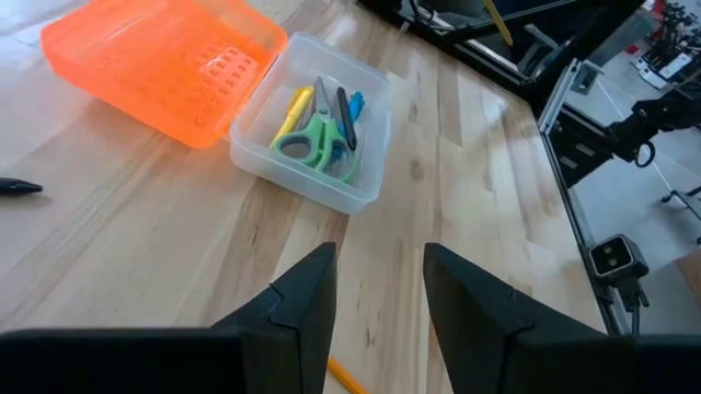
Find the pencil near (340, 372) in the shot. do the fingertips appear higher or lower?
Higher
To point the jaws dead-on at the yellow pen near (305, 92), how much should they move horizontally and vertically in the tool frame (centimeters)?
Left: 6.3 centimetres / up: 3.4 centimetres
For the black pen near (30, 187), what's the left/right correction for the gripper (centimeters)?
Left: 20.6 centimetres
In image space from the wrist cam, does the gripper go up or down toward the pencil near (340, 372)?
Down
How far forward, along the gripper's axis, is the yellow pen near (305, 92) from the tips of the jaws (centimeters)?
About 30.0 centimetres
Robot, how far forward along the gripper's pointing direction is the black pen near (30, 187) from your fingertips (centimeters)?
About 10.5 centimetres
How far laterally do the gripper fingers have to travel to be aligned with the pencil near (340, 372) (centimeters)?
Left: 1.9 centimetres
